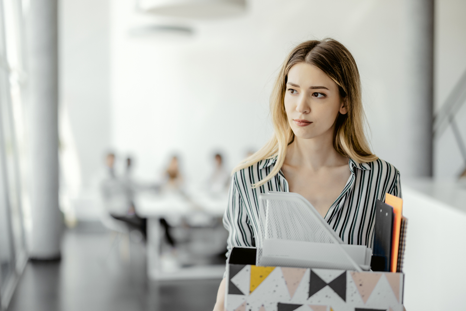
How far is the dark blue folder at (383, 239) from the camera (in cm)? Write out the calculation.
Edge pixels: (384, 202), (380, 270)
Physical size ≈ 16.3 cm
Size in the image = √((384 - 380)² + (270 - 202)²) = 68 px
Focal length ≈ 450 px
Depth = focal length · physical size / size in the image = 450 · 16.3 / 68 = 107.9 cm
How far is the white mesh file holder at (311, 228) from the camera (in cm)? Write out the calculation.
Edge pixels: (258, 264), (358, 264)
Physical size ≈ 22.9 cm
Size in the image = 358 - 258 = 100 px
Depth = focal length · physical size / size in the image = 450 · 22.9 / 100 = 103.0 cm
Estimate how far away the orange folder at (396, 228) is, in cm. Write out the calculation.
Edge pixels: (393, 195), (393, 272)
Physical size ≈ 17.0 cm
Size in the image = 272 - 195 = 77 px
Depth = focal length · physical size / size in the image = 450 · 17.0 / 77 = 99.4 cm
